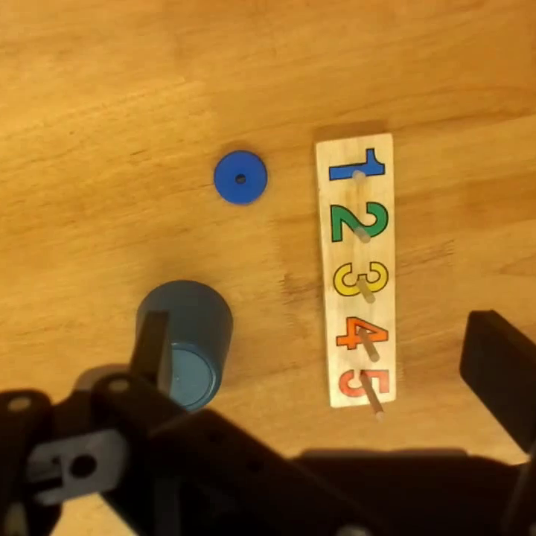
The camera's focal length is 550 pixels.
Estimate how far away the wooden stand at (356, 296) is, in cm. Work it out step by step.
Actual span ≈ 21.7 cm
Edges: (354, 137), (359, 405)
Span in the image = sqrt((359 - 354)^2 + (405 - 137)^2) = 268 px
Distance from the camera = focal length * actual span / span in the image = 550 * 21.7 / 268 = 44.5 cm
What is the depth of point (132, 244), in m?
0.414
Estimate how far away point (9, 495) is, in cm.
8.3
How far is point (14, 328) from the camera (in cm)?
43.7
